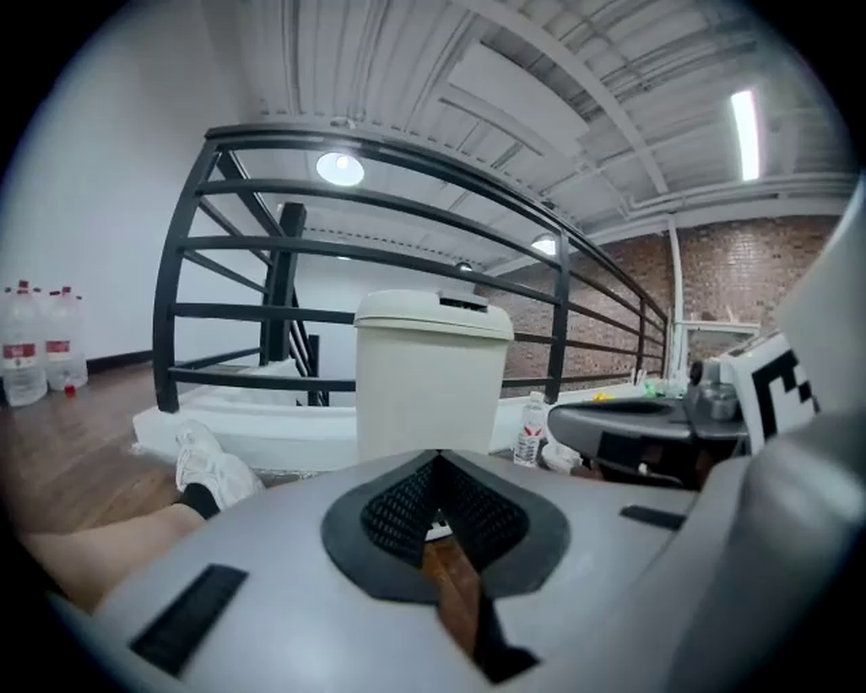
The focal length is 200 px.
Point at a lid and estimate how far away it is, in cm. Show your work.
Location: (447, 311)
Edge pixels: (433, 331), (436, 294)
Apparent size = sqrt((436 - 433)^2 + (331 - 294)^2) = 37 px
Physical size: about 3.9 cm
Depth = focal length * physical size / apparent size = 200 * 3.9 / 37 = 21.1 cm
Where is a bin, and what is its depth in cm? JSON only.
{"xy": [430, 352], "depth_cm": 21.3}
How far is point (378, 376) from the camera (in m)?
0.218
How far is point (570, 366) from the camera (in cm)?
318.8
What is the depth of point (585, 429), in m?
0.110
